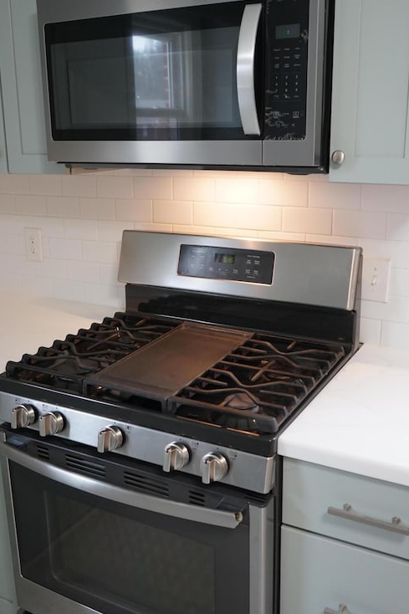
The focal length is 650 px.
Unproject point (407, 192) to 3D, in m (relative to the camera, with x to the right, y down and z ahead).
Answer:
(0.53, -0.30, 1.71)

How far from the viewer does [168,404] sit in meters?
1.46

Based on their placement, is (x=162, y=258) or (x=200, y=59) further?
(x=162, y=258)

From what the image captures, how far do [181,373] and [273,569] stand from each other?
0.49 meters

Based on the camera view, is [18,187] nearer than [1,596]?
No

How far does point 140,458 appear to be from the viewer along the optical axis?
1.48 metres

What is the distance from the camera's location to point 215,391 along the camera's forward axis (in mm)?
1485

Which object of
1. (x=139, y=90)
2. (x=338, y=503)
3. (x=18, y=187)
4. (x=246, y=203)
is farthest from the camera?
(x=18, y=187)

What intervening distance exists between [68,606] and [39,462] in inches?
17.0

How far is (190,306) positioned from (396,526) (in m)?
0.95

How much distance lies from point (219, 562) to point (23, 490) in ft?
1.98

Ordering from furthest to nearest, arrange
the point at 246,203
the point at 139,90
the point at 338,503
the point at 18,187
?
the point at 18,187
the point at 246,203
the point at 139,90
the point at 338,503

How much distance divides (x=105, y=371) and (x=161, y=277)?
20.0 inches

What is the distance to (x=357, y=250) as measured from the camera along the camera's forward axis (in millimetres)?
1764

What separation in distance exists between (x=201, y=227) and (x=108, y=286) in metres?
0.46

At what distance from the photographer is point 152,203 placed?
2.11 meters

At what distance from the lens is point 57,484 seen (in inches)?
65.2

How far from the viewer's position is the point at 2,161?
1998 millimetres

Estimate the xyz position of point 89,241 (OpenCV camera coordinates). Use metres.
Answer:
(-0.40, -0.23, 2.29)

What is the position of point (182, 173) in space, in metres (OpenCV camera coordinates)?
(-0.07, -0.41, 2.01)

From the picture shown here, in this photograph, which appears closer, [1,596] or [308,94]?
[308,94]

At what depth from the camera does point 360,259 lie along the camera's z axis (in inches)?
70.5

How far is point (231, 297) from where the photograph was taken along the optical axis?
6.36 feet
